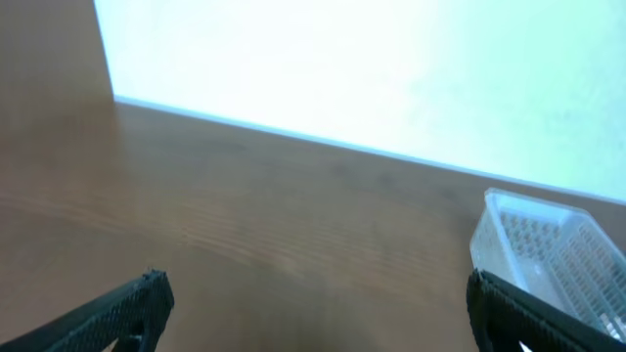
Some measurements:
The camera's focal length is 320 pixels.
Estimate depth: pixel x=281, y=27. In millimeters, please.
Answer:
approximately 550 millimeters
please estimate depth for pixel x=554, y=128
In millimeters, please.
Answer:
approximately 557 millimeters
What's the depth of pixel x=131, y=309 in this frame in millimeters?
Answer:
approximately 77 millimeters
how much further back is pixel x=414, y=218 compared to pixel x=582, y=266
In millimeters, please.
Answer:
approximately 111 millimeters
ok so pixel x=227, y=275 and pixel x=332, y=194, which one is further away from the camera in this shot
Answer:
pixel x=332, y=194
